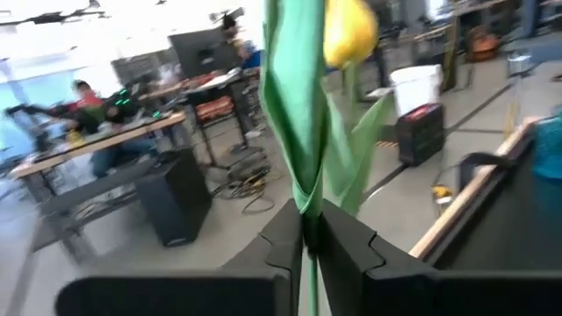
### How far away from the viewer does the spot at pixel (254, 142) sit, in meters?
approx. 3.754 meters

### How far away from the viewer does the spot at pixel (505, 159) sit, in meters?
approx. 0.475 meters

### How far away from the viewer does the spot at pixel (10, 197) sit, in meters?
approx. 3.502 meters

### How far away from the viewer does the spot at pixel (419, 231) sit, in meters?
approx. 1.600 meters

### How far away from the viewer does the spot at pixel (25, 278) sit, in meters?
approx. 2.148 meters

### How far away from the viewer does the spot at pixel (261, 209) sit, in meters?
approx. 2.263 meters

